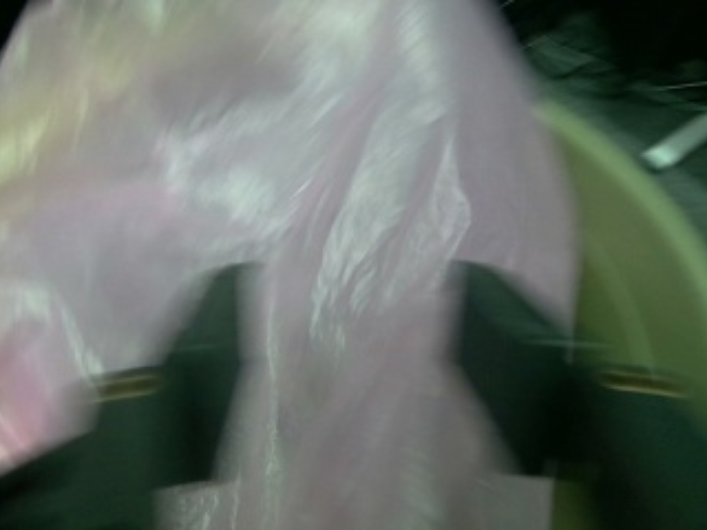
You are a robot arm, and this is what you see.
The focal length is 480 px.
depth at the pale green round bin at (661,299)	0.177 m
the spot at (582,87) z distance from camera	1.668 m
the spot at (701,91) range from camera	1.691 m
